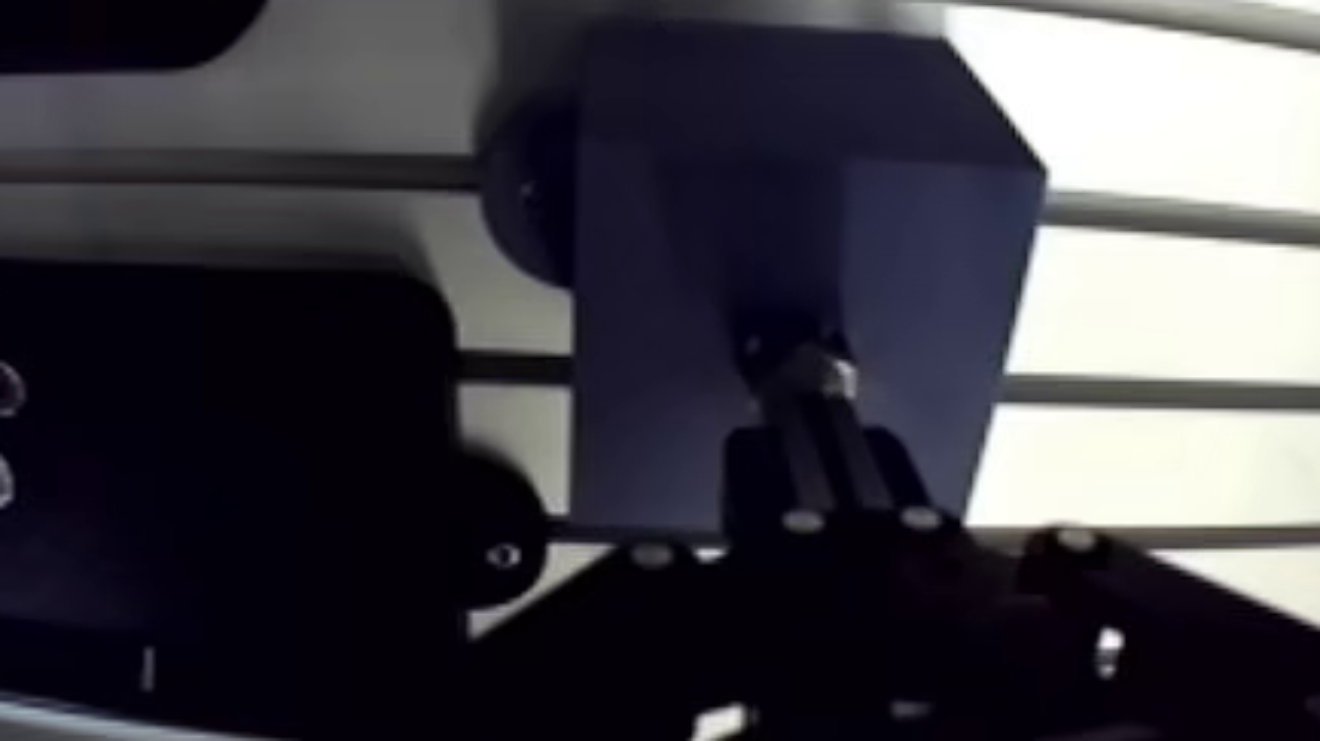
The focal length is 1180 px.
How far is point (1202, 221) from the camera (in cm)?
25.6
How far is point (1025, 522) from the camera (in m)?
0.299
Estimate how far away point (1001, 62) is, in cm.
23.4
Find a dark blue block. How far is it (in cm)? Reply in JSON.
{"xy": [809, 172], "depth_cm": 17.6}
